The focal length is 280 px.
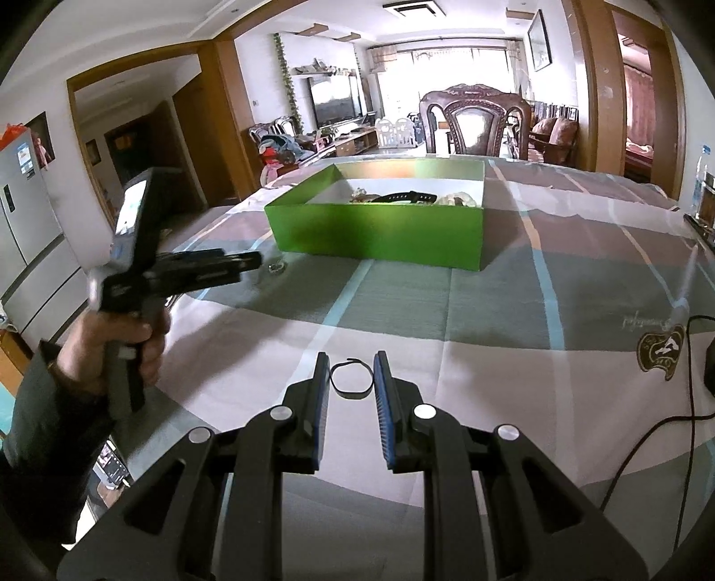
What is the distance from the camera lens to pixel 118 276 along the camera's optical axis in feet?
0.460

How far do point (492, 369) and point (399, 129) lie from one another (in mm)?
5069

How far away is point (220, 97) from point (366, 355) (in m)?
3.588

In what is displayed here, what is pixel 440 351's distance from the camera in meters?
0.209

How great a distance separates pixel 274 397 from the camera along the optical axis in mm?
203

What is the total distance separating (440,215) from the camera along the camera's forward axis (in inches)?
9.88

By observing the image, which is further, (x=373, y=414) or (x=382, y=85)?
(x=382, y=85)

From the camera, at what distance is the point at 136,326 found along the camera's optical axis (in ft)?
0.513

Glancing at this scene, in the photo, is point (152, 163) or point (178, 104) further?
point (152, 163)

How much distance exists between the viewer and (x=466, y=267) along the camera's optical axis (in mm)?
278

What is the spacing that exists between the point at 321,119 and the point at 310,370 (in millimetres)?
4703

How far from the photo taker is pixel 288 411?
0.078 m

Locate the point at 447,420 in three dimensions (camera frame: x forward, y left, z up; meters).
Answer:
(0.072, -0.028, -0.039)

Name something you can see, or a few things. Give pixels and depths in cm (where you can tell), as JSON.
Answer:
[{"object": "wooden chair", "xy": [475, 120], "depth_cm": 82.4}, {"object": "ring", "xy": [277, 267]}, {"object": "thin black band", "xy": [352, 379]}, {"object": "box", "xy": [380, 236], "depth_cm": 30.0}, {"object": "black cable", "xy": [645, 436]}]

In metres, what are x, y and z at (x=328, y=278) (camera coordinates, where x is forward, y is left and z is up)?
(0.315, 0.029, 0.014)

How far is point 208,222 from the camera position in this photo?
3201 millimetres

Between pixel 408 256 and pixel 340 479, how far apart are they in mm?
233
